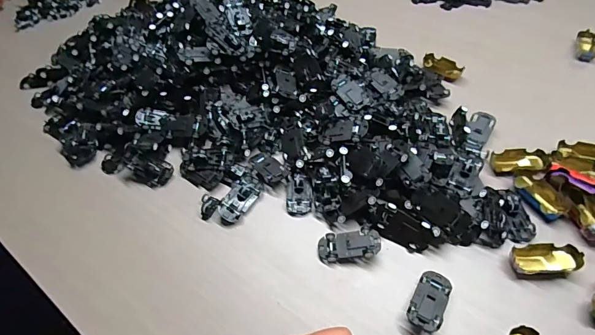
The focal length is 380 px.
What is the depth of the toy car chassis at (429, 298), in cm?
36.0
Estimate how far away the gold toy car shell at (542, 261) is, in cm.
38.2
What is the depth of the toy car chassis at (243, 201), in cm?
44.7
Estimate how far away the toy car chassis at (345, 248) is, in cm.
40.2
